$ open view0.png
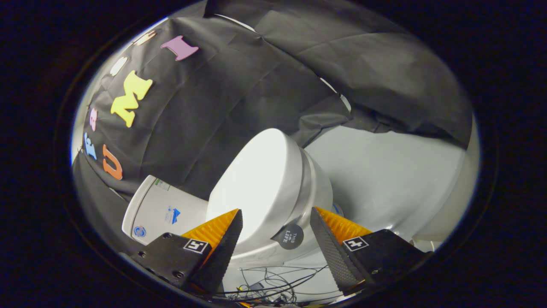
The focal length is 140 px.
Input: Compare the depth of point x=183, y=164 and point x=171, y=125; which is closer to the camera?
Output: point x=171, y=125
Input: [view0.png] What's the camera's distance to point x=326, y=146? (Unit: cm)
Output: 87.6
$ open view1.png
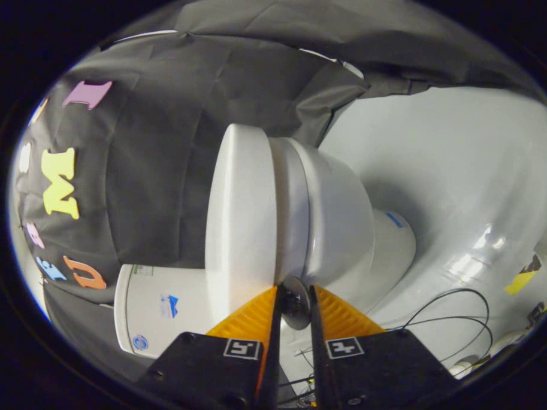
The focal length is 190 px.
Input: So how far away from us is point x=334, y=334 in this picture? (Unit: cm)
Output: 6.7
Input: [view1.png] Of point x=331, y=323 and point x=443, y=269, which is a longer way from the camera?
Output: point x=443, y=269
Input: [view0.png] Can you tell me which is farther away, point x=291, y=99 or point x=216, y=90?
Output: point x=291, y=99
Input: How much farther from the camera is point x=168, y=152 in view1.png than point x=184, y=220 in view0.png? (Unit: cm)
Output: 41.2
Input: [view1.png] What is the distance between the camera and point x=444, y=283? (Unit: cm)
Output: 24.7
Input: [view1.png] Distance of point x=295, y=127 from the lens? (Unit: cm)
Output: 96.7
